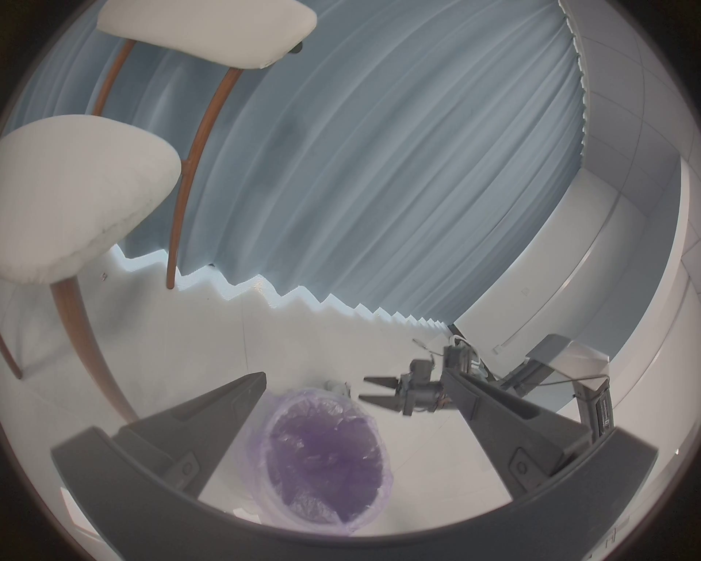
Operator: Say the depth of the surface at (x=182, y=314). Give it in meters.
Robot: around 0.445 m
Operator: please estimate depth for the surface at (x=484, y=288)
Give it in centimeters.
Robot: around 181.4 cm
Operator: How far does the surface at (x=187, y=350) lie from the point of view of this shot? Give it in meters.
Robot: around 0.391 m
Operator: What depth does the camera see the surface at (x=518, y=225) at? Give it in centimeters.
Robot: around 122.5 cm
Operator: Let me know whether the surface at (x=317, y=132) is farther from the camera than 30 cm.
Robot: yes
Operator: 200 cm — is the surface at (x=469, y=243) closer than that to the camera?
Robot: yes
